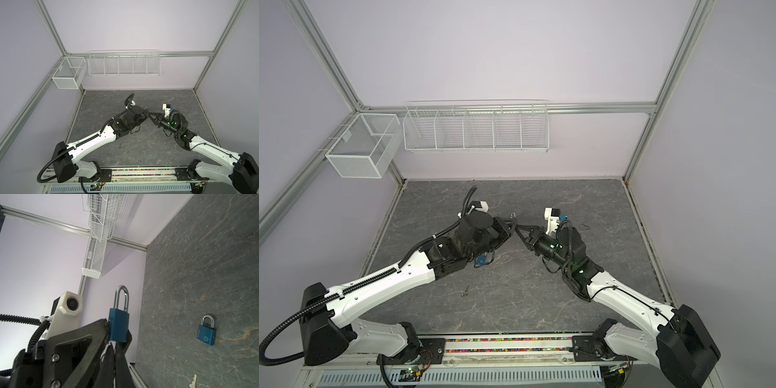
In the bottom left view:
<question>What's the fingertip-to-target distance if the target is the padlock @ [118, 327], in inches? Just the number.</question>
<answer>0.7</answer>
